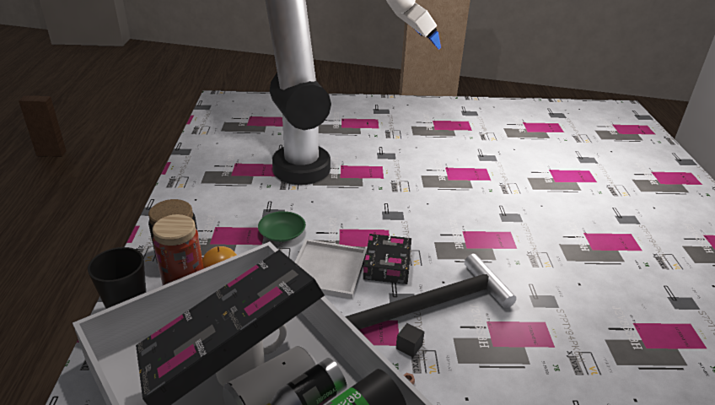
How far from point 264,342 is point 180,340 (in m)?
0.17

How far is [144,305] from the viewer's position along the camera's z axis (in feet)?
2.69

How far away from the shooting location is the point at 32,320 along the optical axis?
1739mm

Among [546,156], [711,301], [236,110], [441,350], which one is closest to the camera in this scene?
[441,350]

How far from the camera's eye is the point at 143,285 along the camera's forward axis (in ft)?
2.78

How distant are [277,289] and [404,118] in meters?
0.87

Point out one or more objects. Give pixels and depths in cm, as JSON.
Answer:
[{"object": "book", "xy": [223, 327], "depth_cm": 66.8}, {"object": "cube", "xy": [410, 340], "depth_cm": 82.2}, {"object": "hammer", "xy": [439, 296], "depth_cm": 90.8}, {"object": "box", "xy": [387, 259], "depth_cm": 96.5}]

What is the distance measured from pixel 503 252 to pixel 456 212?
13.9 cm

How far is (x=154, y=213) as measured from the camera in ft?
3.05

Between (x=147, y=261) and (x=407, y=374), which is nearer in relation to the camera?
(x=407, y=374)

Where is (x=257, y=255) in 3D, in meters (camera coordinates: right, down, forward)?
(-0.157, 0.083, 0.911)

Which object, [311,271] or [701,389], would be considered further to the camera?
[311,271]

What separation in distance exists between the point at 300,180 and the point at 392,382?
1.971ft

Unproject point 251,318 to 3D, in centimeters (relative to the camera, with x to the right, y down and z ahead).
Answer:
(-11.9, 13.1, 65.3)

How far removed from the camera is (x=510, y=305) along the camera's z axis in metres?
0.92

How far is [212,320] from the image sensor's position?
27.55 inches

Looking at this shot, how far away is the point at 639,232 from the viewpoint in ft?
3.61

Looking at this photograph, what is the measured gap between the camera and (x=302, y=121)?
3.686 feet
